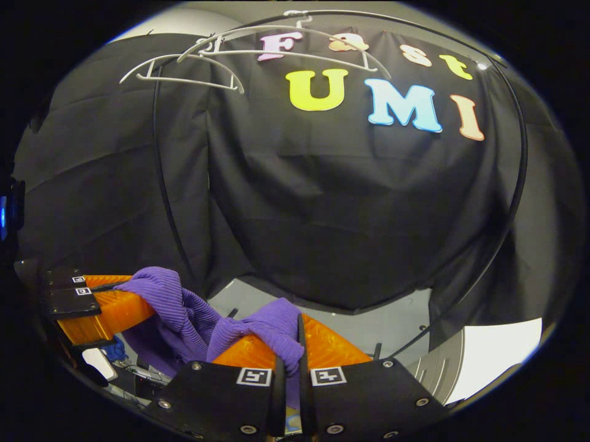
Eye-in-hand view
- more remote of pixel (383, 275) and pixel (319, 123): pixel (383, 275)
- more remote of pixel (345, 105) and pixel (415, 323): pixel (415, 323)
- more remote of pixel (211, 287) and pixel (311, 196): pixel (211, 287)
